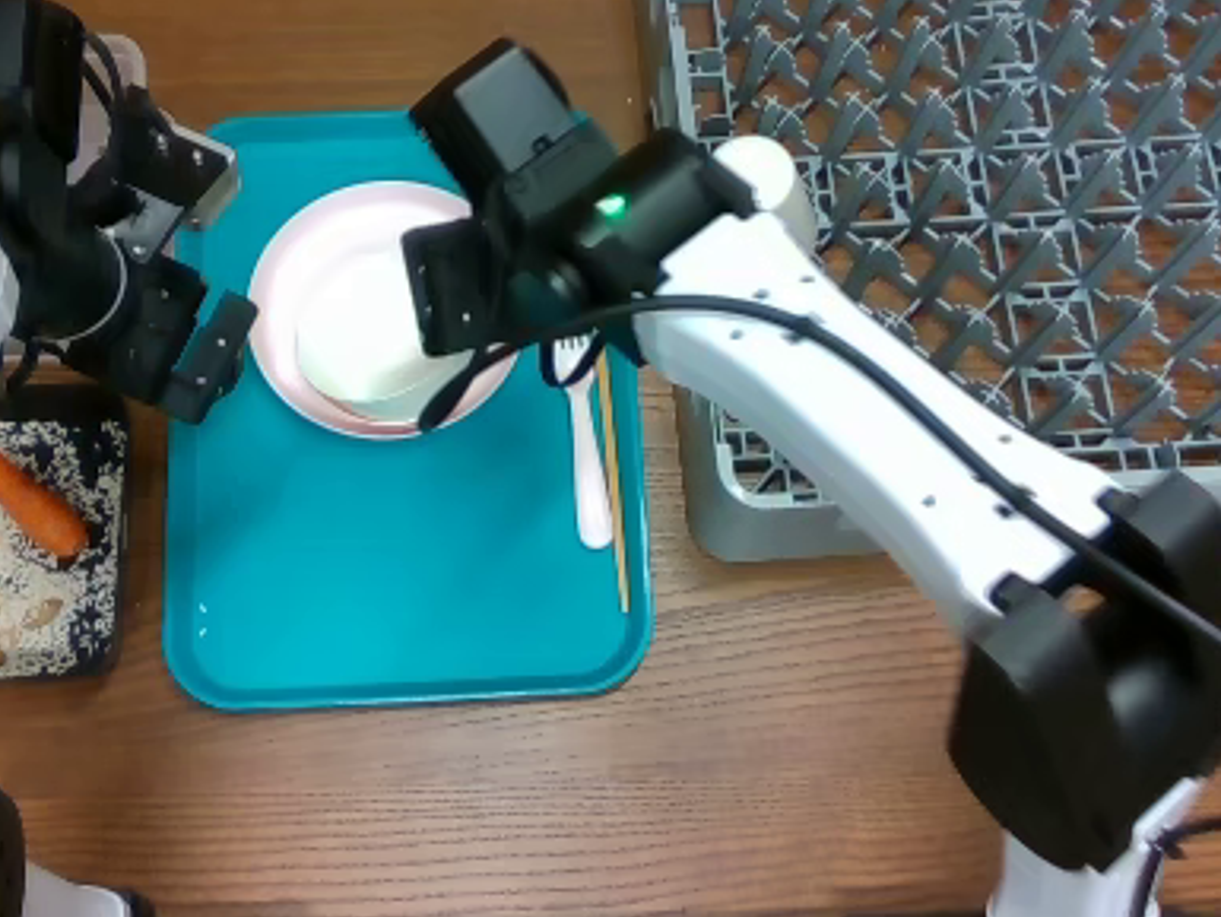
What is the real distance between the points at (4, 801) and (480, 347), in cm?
33.2
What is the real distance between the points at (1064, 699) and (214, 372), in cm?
40.9
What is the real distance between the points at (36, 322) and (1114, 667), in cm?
44.9
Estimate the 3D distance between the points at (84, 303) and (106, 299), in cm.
1.6
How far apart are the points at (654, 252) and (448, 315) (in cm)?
20.0
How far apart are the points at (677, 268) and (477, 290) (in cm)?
20.5
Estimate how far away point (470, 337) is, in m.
0.73
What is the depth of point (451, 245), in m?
0.72
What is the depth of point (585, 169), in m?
0.61
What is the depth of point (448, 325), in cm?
72.3
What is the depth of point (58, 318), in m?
0.63
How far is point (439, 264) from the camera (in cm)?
72.3
